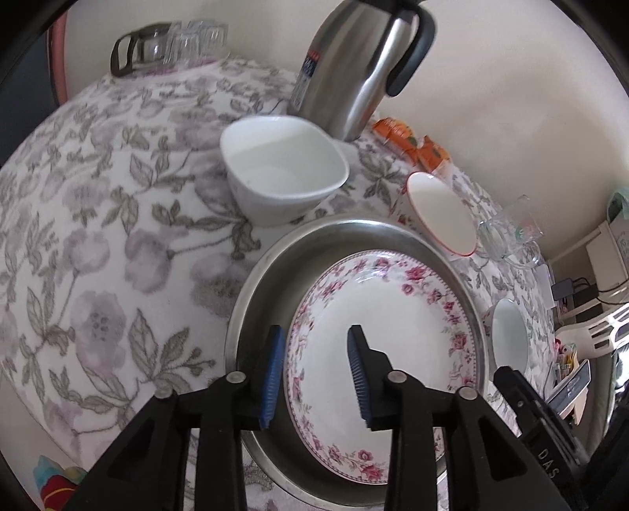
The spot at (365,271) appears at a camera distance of 18.7 cm.
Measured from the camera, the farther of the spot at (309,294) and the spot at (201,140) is the spot at (201,140).
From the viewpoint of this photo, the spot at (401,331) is 19.8 cm away.
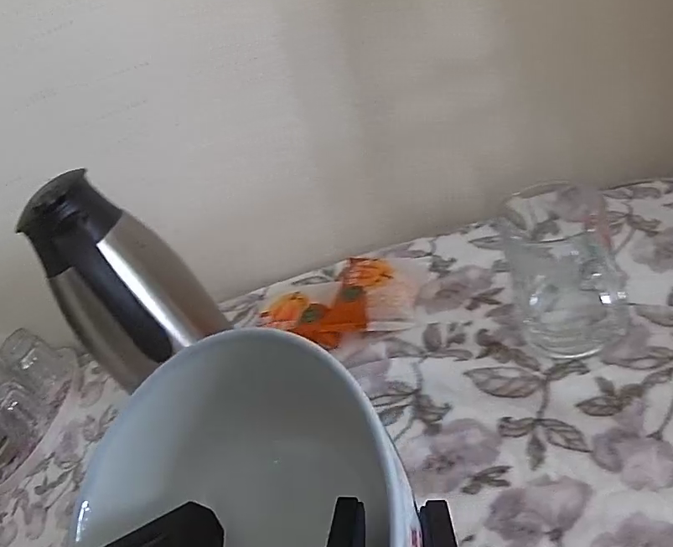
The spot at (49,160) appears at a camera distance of 58.6 cm.
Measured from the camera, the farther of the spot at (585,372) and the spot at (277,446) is the spot at (585,372).
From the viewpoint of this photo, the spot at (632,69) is 46.2 cm away.
